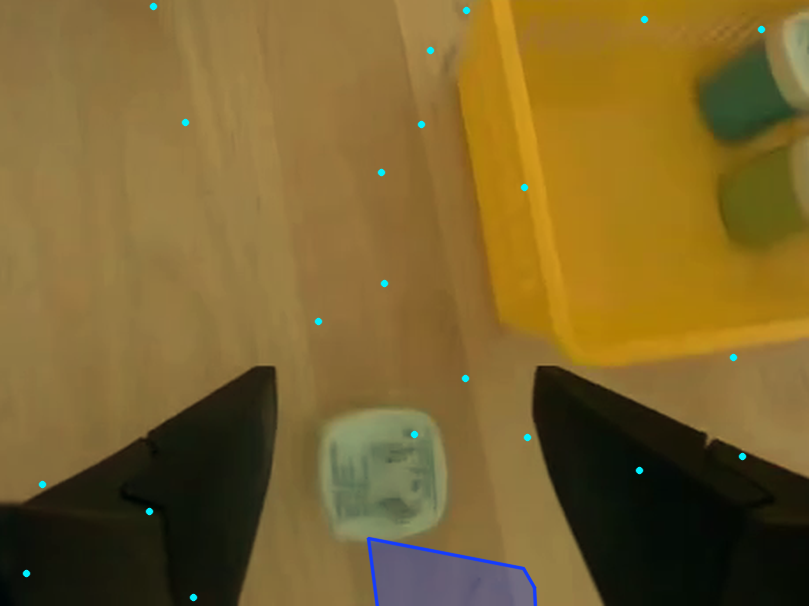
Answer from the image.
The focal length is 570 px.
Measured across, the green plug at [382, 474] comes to 3.4 cm.
